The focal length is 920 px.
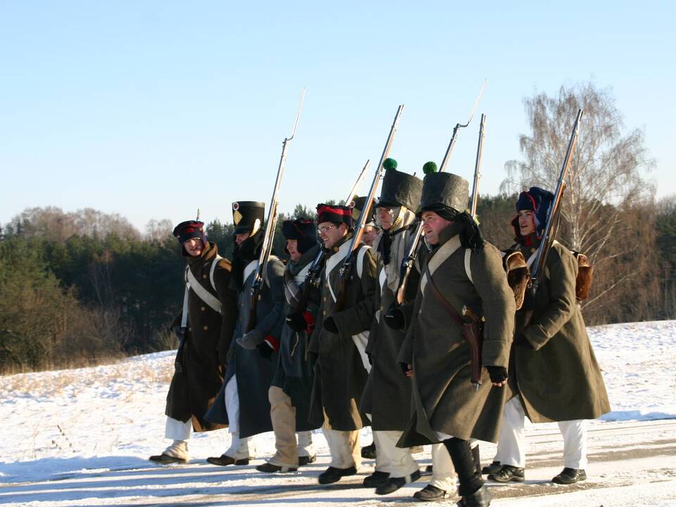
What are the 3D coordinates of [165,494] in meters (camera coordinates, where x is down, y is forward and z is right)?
(1.73, 6.61, -1.24)

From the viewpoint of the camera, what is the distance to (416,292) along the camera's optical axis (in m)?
6.49

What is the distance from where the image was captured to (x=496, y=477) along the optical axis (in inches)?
259

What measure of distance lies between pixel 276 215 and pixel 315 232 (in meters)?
0.67

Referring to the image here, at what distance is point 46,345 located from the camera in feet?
127

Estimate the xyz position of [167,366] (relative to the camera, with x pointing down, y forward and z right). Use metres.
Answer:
(2.36, 19.20, -3.56)

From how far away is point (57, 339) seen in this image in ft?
132

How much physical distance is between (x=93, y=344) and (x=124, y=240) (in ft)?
44.8

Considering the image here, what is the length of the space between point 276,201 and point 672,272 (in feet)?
129

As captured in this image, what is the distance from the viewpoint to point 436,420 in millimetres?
5623

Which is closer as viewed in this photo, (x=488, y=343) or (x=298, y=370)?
(x=488, y=343)

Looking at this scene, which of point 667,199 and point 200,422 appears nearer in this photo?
point 200,422

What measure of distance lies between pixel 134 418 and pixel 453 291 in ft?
21.6

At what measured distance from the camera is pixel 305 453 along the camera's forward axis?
7.94 metres

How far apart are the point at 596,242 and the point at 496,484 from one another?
2826 cm

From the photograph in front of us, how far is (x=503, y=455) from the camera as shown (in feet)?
22.1

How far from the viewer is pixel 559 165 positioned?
108 ft

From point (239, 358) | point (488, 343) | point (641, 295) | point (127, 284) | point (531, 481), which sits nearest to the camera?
point (488, 343)

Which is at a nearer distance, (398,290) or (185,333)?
(398,290)

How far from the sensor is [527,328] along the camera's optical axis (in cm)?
662

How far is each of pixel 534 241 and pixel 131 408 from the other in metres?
7.12

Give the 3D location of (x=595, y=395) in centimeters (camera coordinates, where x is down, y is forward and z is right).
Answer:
(103, 666, 187)

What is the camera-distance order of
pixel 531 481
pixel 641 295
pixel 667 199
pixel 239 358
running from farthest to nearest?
pixel 667 199 > pixel 641 295 > pixel 239 358 > pixel 531 481
